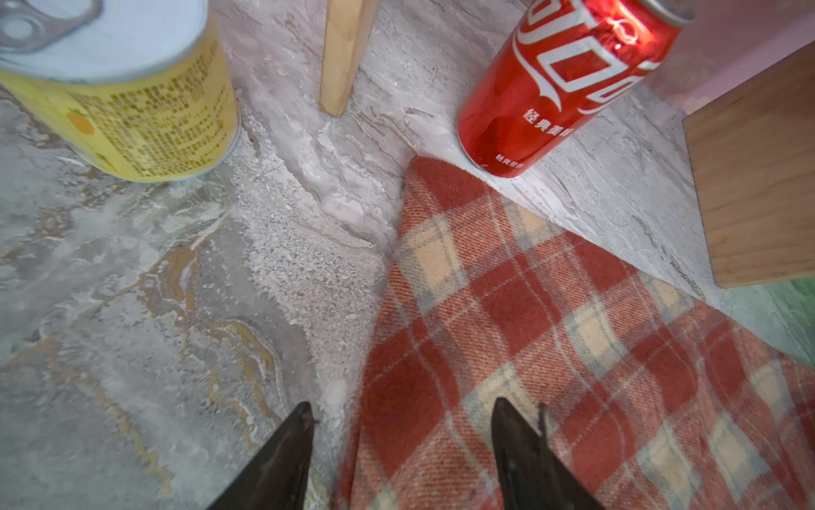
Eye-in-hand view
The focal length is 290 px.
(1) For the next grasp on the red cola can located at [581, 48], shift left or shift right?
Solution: right
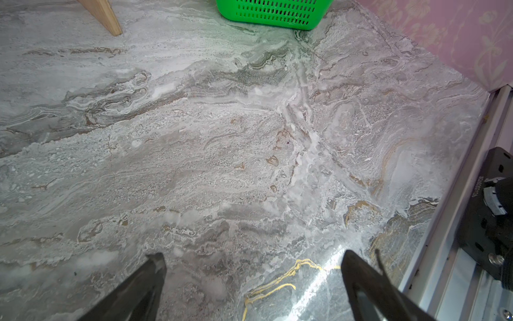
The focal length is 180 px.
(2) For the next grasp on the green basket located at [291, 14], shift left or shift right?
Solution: right
